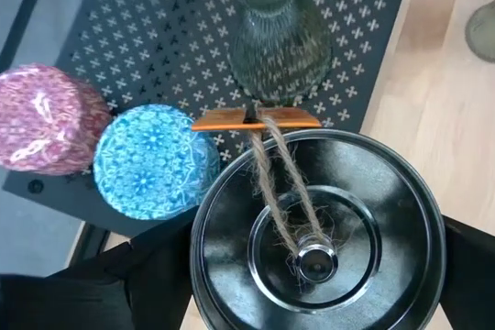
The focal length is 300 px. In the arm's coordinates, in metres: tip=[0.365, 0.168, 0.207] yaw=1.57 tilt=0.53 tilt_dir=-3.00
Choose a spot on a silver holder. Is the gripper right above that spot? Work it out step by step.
Silver holder: at (315, 247)
Going straight down, the gripper lands at: (309, 219)
Gap right in the picture ≈ 0.002 m
Gap up in the picture ≈ -0.008 m
Picture right, in the arm's axes = (cos(yaw), sin(yaw)) = (cos(1.57), sin(1.57)) = (0.001, 1.000)
Picture up, in the arm's axes = (-sin(yaw), cos(yaw)) = (-1.000, 0.001)
Move = gap right × picture right + gap up × picture up = 0.002 × (0.001, 1.000) + (-0.008) × (-1.000, 0.001) = (0.008, 0.002) m
Target = tip + move = (0.365, 0.168) + (0.008, 0.002) = (0.373, 0.170) m
Length of the move = √(0.008² + 0.002²) = 0.008 m
Lined up (within 0.02 m)? 0.008 < 0.02, so yes
